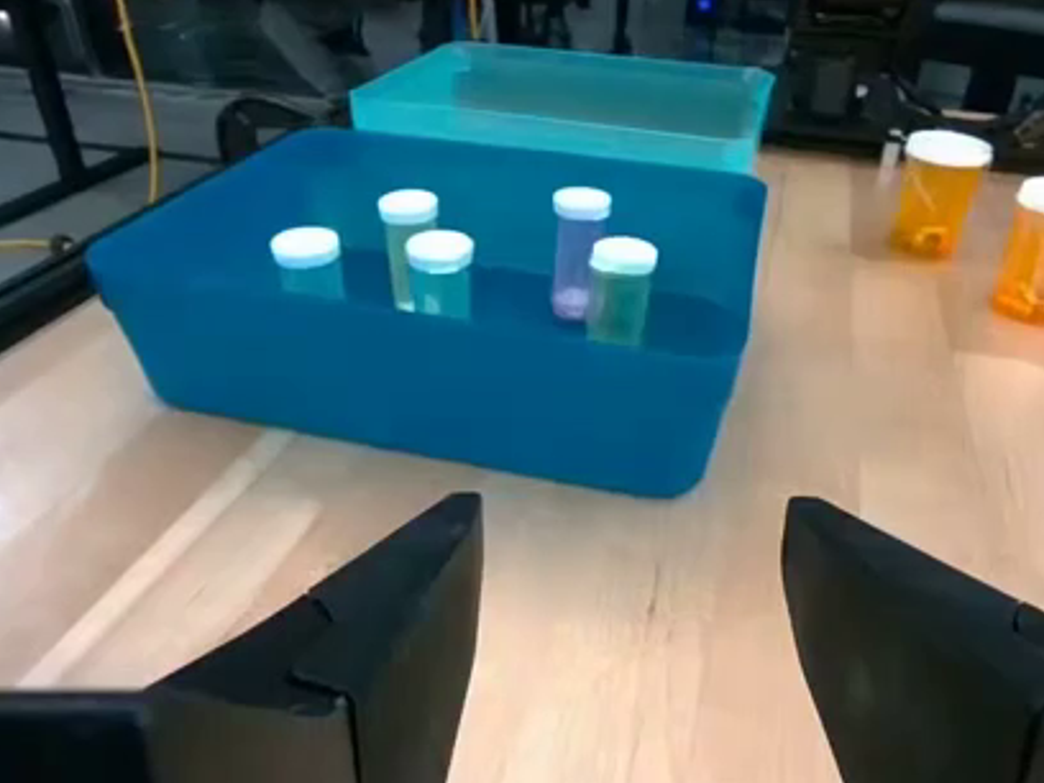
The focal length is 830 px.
Q: how long is the blue bin at 492,390
Report lengths in centimetres. Leave out the unit.
A: 29.2
